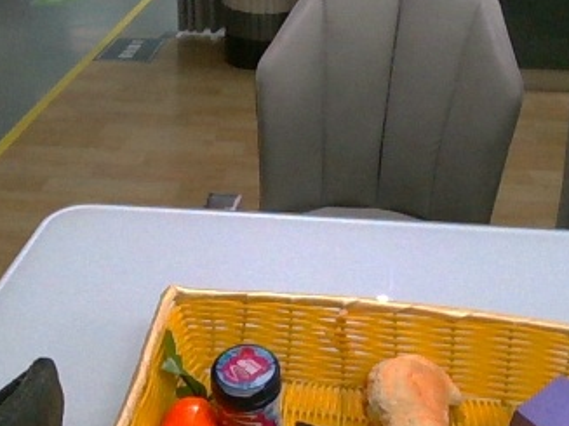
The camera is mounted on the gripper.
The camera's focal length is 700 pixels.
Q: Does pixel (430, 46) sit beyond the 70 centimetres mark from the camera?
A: Yep.
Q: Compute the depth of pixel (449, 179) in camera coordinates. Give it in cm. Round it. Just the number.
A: 111
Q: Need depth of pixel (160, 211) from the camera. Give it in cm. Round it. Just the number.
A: 83
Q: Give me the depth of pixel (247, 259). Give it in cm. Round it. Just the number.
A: 75
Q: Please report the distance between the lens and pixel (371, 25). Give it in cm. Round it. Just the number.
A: 107
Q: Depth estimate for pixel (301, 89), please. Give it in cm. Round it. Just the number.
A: 109
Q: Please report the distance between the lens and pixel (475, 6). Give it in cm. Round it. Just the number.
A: 103
